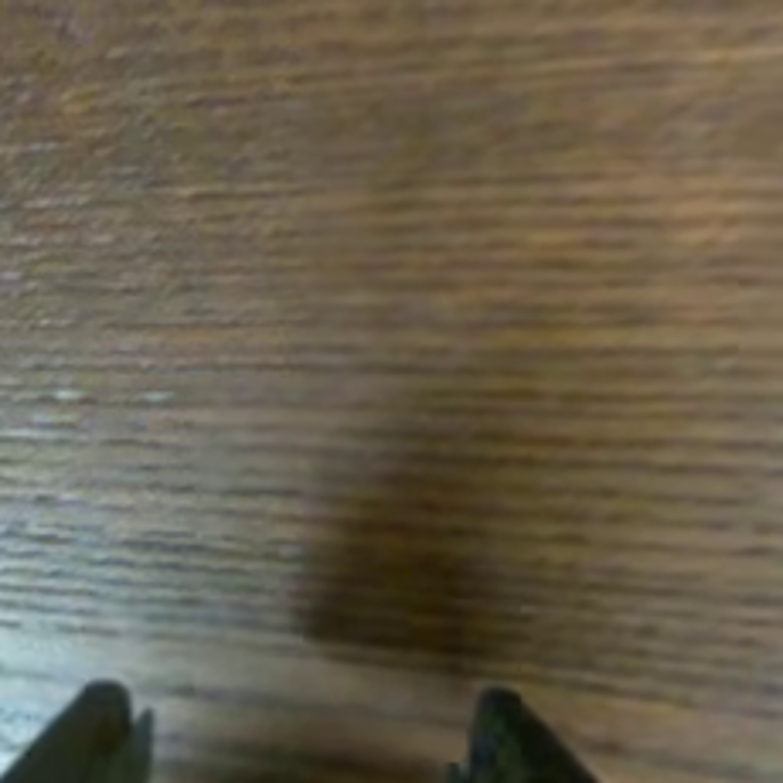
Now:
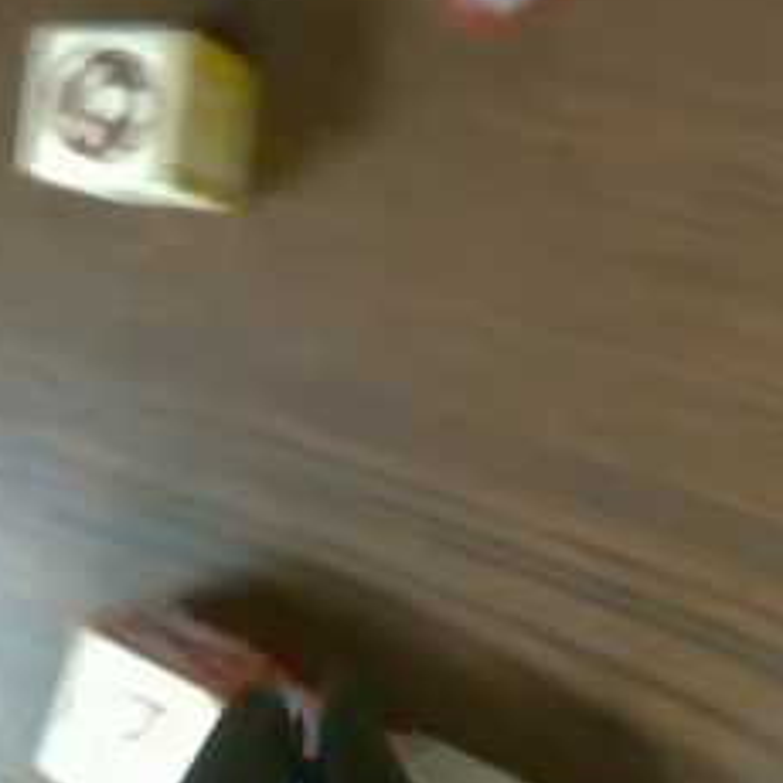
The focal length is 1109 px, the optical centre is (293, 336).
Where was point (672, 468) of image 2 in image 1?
[229, 516]
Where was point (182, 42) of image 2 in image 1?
out of view
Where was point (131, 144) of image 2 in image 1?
out of view
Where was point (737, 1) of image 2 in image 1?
out of view
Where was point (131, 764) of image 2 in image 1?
out of view
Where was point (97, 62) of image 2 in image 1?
out of view
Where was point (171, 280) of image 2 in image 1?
out of view
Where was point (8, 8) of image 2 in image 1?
out of view
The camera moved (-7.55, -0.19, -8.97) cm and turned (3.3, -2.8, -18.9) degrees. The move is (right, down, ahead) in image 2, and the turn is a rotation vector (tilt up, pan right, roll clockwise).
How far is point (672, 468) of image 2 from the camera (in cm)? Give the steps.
Match in image 1: (229, 516)
Lens distortion: small
Without the rotation = (229, 516) rotated by (-3.3, 2.8, 18.9) degrees = (216, 559)
Disparity in x = 216 − 672 = -456 px
Pixels from centre = 216 − 293 = -77 px
Depth = (focal length × move right − pixels from centre × move ahead) / disparity = (1109 × (-7.55) − (-77) × (-8.97)) / (-456) = (-8372.95 − 690.69) / (-456) = -9063.64 / (-456) = 19.9 cm
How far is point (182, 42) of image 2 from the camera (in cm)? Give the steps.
Match in image 1: out of view, so can't triangulate
Depth by eye ≈ 20.4 cm
